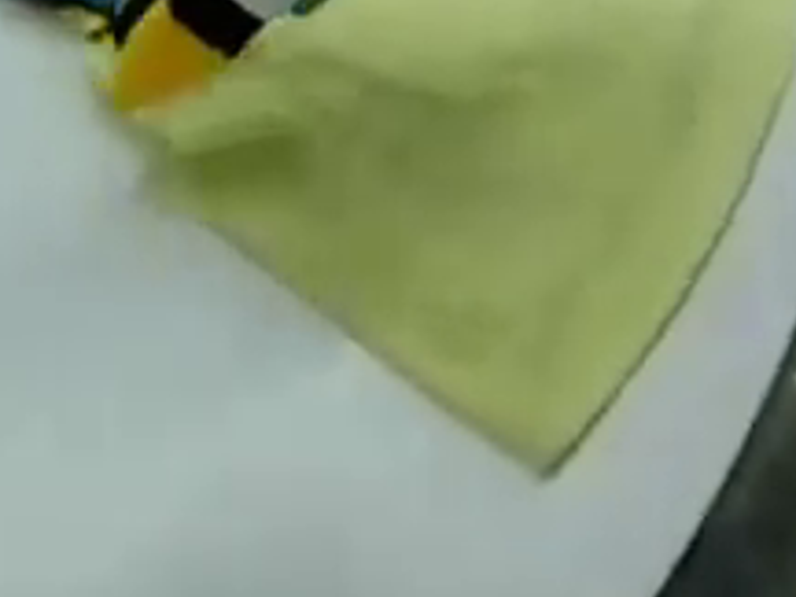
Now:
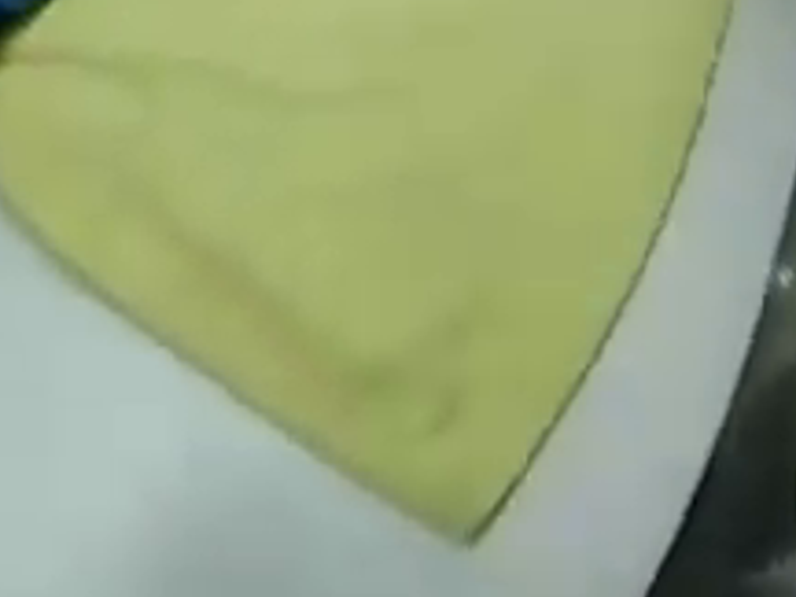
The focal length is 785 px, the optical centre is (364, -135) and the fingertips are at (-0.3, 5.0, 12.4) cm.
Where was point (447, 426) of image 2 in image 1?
[524, 377]
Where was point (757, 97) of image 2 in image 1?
out of view
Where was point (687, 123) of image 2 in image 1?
[741, 169]
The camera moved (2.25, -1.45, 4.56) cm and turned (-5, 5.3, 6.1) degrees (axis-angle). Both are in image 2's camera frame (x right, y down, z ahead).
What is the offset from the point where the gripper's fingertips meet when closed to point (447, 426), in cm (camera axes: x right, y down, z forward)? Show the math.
Match in image 1: (524, 377)
Lens distortion: too large to triangulate
Estimated depth ≈ 16.9 cm
Right of the camera ≈ 2.2 cm
Down from the camera ≈ 14.9 cm
From the fingertips = (right, down, depth) − fingertips = (2.2, 14.9, 16.9) − (-0.3, 5.0, 12.4) = (2.5, 9.9, 4.5) cm
Is that point where the fingertips would close? no
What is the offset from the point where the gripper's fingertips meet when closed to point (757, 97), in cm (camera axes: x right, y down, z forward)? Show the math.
Match in image 1: out of view, so can't triangulate
Estimated depth ≈ 26.3 cm
Right of the camera ≈ 15.0 cm
Down from the camera ≈ 8.8 cm
From the fingertips = (right, down, depth) − fingertips = (15.0, 8.8, 26.3) − (-0.3, 5.0, 12.4) = (15.3, 3.8, 13.9) cm
Is that point where the fingertips would close? no
